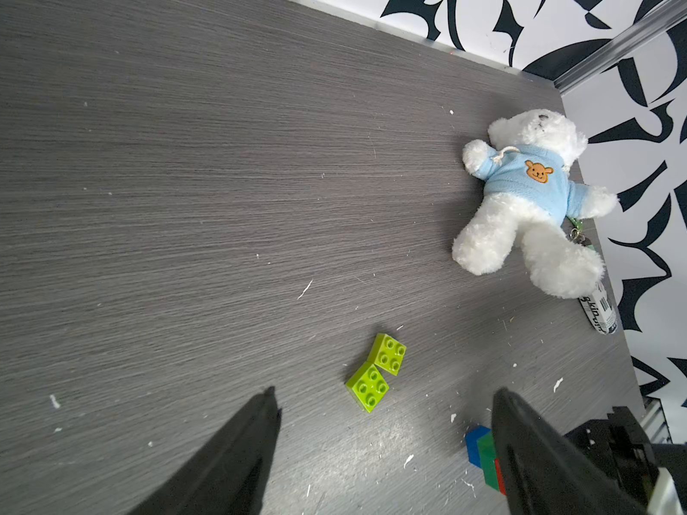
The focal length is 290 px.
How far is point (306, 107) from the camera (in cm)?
34.4
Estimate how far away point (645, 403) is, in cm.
64.7
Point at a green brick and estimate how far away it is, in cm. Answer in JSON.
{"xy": [368, 387], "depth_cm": 29.3}
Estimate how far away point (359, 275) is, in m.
0.335
